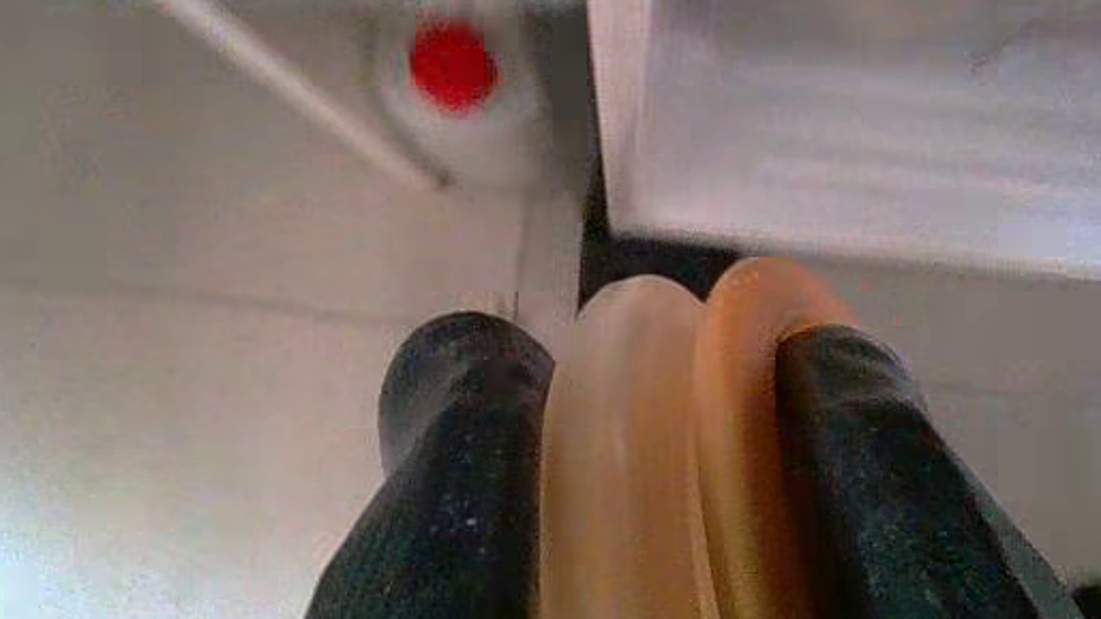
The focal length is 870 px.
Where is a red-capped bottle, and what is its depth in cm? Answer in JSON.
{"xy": [457, 63], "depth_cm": 47.1}
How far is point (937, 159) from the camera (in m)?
0.60
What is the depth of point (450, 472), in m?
0.07
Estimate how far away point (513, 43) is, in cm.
47.9
